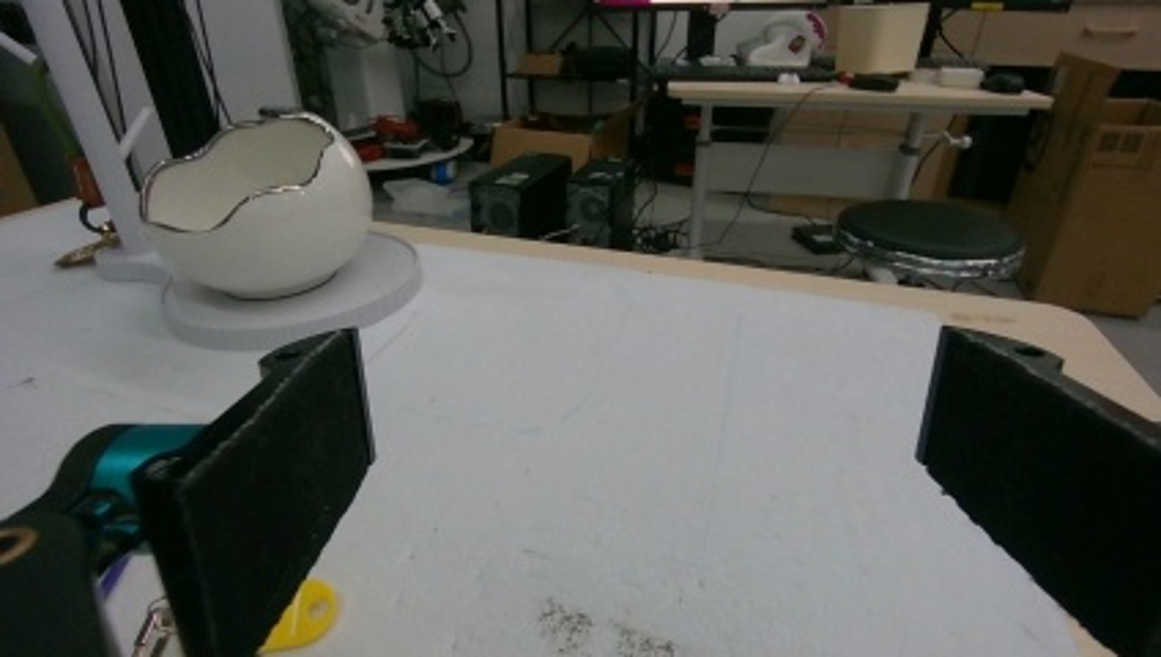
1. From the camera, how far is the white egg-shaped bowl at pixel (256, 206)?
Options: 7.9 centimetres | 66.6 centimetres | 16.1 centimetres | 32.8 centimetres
32.8 centimetres
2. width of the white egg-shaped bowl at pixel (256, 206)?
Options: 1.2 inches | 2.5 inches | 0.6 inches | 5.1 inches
5.1 inches
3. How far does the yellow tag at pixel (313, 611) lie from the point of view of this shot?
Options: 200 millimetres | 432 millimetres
200 millimetres
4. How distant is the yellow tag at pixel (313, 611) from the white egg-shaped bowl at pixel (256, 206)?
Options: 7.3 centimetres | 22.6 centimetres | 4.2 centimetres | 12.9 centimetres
22.6 centimetres
